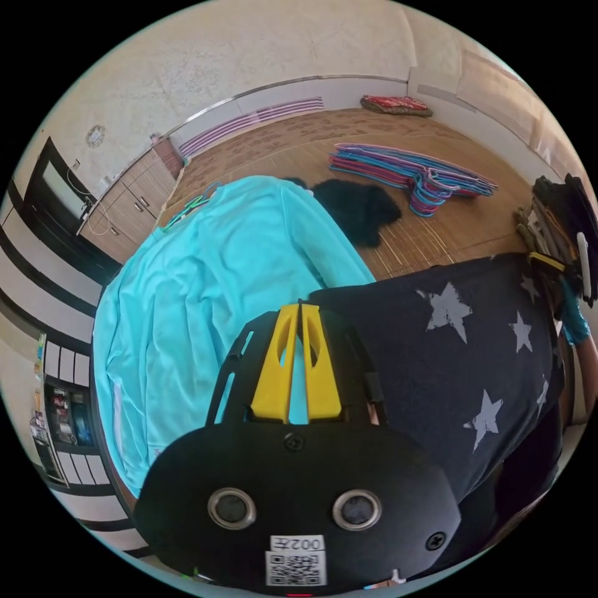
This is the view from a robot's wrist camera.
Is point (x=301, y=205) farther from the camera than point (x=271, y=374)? yes
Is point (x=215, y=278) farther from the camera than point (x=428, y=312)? yes
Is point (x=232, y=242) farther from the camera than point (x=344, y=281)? yes
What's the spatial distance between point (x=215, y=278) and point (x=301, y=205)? Approximately 0.157 meters.
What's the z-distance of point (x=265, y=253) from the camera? I'd say 0.217 meters.
